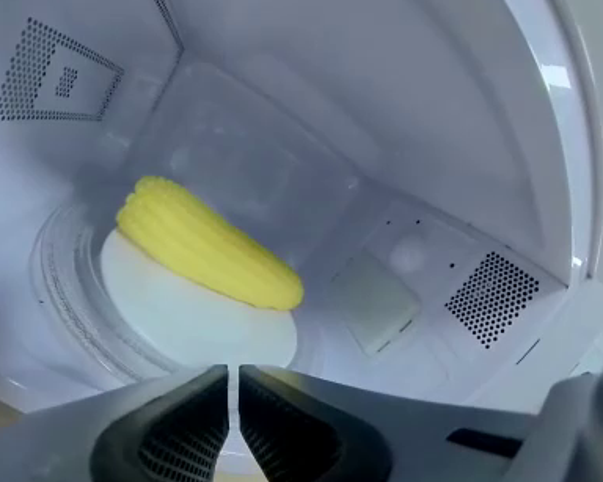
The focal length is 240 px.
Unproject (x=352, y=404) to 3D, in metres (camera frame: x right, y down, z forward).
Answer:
(0.019, 0.051, 0.069)

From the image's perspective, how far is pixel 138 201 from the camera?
113mm

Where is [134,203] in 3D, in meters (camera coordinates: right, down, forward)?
(-0.094, -0.023, 0.113)

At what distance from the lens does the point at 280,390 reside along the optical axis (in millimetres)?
74

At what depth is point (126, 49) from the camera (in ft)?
0.383

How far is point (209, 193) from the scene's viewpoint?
0.826ft

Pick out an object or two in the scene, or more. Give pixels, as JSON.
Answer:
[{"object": "corn", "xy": [204, 245]}]

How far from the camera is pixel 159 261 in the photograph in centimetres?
12.0

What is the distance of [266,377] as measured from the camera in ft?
0.265

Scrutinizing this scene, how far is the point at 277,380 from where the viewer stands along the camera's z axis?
0.078 metres

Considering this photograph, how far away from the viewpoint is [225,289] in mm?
133
